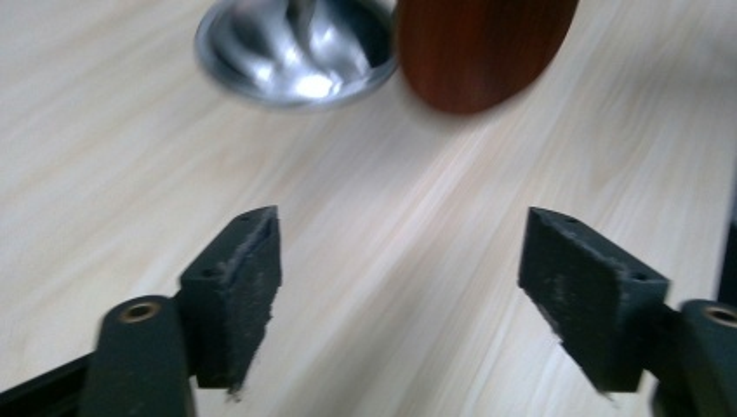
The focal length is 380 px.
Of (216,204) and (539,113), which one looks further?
(539,113)

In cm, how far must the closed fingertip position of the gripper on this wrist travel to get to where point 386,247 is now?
7.6

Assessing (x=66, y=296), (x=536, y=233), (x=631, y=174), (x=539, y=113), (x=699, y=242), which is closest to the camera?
(x=536, y=233)

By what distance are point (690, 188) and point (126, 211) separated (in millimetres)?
313

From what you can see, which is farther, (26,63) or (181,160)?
(26,63)

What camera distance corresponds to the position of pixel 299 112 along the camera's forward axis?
0.763ft

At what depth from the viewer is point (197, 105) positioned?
23.1cm

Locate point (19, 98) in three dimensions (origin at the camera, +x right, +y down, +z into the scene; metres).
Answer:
(-0.212, -0.067, 0.228)

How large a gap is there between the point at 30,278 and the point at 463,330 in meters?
0.199

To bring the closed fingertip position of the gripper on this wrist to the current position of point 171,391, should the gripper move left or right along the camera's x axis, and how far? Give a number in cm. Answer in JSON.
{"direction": "left", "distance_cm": 3.6}

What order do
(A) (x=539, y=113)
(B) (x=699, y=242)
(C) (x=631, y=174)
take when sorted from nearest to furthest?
(B) (x=699, y=242)
(C) (x=631, y=174)
(A) (x=539, y=113)

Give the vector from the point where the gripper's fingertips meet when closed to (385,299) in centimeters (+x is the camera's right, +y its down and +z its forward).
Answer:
(-0.2, 3.5, 6.1)

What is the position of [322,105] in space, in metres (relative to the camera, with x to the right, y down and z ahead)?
(-0.029, -0.065, 0.236)

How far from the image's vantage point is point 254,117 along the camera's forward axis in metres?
0.229

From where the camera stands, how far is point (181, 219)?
19.1 centimetres

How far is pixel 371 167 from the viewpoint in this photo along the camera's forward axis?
0.701 ft

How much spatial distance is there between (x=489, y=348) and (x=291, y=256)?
0.329 feet

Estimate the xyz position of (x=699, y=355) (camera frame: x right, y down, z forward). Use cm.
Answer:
(5.0, 2.2, 5.7)

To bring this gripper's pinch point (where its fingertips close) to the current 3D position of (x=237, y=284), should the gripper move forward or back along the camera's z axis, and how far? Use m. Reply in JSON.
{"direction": "back", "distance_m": 0.042}

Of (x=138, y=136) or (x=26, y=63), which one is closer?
(x=138, y=136)

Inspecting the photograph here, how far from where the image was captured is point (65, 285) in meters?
0.171

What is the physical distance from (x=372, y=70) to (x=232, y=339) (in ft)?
0.712

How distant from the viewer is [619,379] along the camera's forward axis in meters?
0.072

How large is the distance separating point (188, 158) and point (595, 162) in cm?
23.6

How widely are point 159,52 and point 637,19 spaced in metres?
0.365

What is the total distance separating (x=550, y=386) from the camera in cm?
15.9

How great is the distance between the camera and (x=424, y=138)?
8.93 inches
